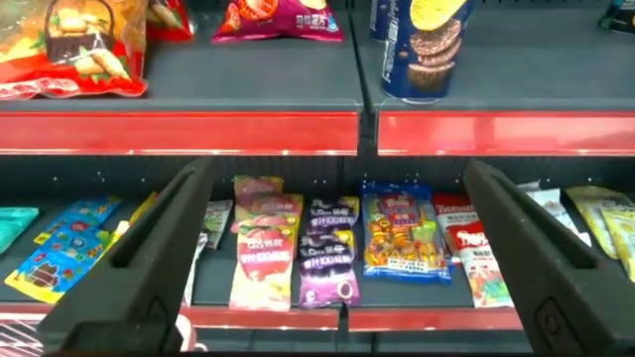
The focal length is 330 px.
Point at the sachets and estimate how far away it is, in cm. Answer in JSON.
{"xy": [328, 248], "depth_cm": 64.1}
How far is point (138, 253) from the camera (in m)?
0.08
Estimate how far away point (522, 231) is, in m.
0.09
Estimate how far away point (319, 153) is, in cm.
30.4
